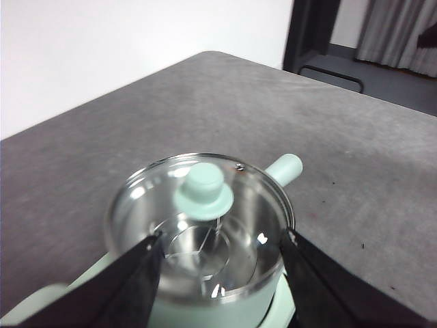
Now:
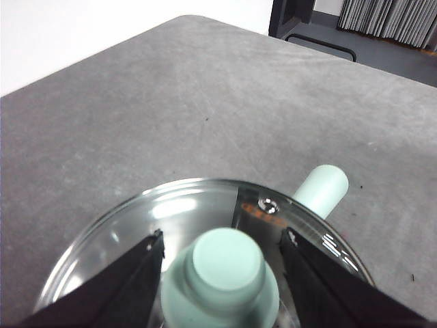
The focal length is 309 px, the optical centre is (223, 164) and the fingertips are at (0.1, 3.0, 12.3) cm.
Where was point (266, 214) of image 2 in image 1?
[237, 171]
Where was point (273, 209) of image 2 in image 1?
[241, 168]
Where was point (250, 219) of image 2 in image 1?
[229, 175]
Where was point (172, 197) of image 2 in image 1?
[184, 164]
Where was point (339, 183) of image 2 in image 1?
[296, 166]
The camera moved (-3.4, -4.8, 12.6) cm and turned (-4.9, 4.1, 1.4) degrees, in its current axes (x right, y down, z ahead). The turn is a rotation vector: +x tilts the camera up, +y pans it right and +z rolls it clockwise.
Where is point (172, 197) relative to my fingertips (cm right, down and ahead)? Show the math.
In image 1: (184, 164)
Lens distortion: small
Corrected for the turn = (184, 164) rotated by (4.9, -4.1, -1.4) degrees = (161, 139)
Shift in y = 139 - 197 = -58 px
Pixels from centre = 139 - 164 = -25 px
Depth = (focal length * move down - pixels from centre * move ahead) / shift = (309 * (-4.8) - (-25) * 12.6) / (-58) = (-1483.2 - (-315)) / (-58) = -1168.2 / (-58) = 20.1 cm
Right of the camera = (x - centre x) * depth / focal length = (172 - 223) * 20.1 / 309 = -3.3 cm
Down from the camera = (y - centre y) * depth / focal length = (197 - 164) * 20.1 / 309 = 2.1 cm
Offset = (right, down, depth) - fingertips = (-3.3, 2.1, 20.1) - (0.1, 3.0, 12.3) = (-3.4, -0.9, 7.8) cm
Would closing now pinch that exact spot? no
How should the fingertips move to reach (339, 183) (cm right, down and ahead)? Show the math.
In image 1: (296, 166)
Lens distortion: small
Corrected for the turn = (296, 166) rotated by (4.9, -4.1, -1.4) degrees = (273, 138)
Shift in x = 273 - 339 = -66 px
Pixels from centre = 273 - 223 = 50 px
Depth = (focal length * move right - pixels from centre * move ahead) / shift = (309 * (-3.4) - 50 * 12.6) / (-66) = (-1050.6 - 630) / (-66) = -1680.6 / (-66) = 25.5 cm
Right of the camera = (x - centre x) * depth / focal length = (339 - 223) * 25.5 / 309 = 9.6 cm
Down from the camera = (y - centre y) * depth / focal length = (183 - 164) * 25.5 / 309 = 1.6 cm
Offset = (right, down, depth) - fingertips = (9.6, 1.6, 25.5) - (0.1, 3.0, 12.3) = (9.5, -1.4, 13.2) cm
Would closing now pinch that exact spot? no
